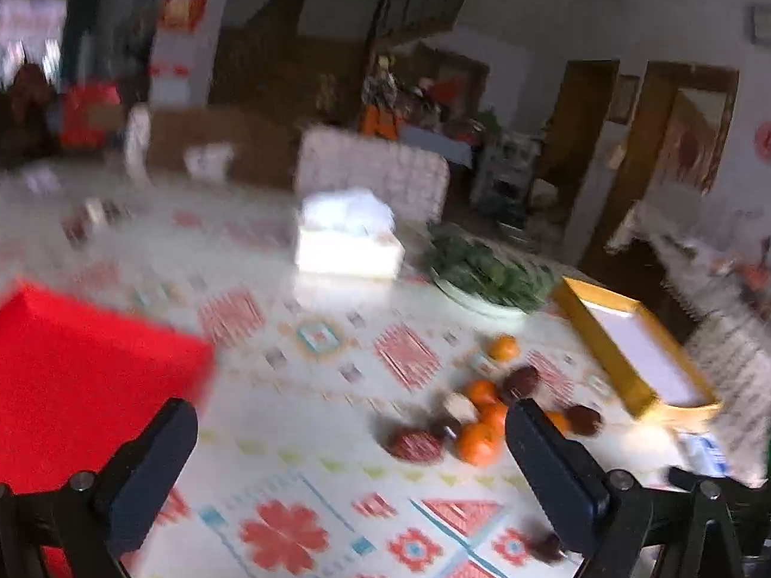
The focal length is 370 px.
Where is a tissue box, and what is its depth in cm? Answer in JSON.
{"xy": [322, 251], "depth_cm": 43.9}
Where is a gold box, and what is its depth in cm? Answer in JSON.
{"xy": [570, 294], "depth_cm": 53.5}
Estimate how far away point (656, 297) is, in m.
1.248
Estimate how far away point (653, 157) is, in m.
1.950
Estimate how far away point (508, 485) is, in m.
0.251
